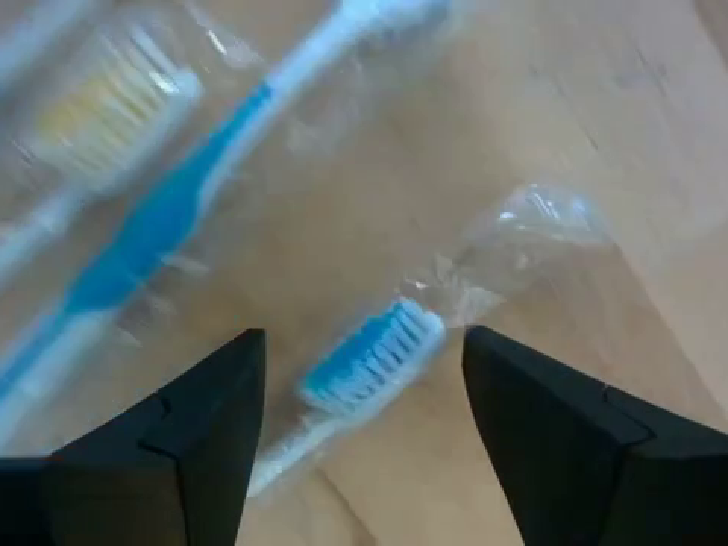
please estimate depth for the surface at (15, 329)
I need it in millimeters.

98 millimeters

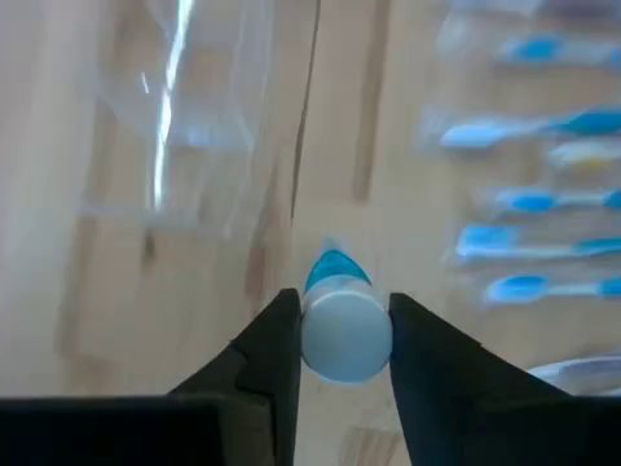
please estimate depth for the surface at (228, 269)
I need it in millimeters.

284 millimeters

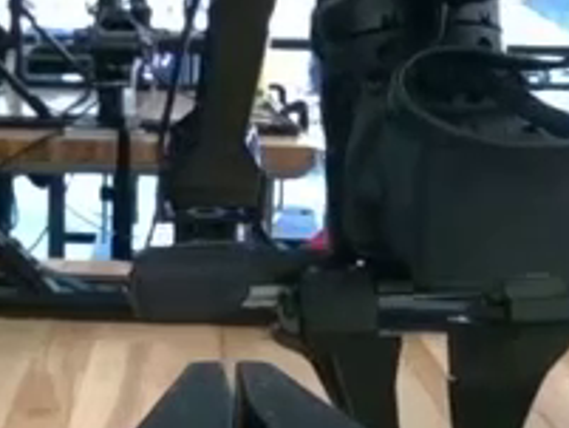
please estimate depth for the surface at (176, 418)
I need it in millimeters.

86 millimeters

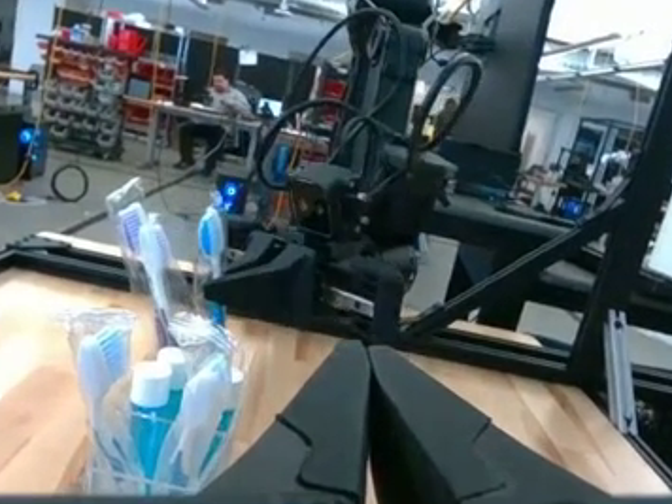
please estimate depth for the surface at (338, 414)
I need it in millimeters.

76 millimeters

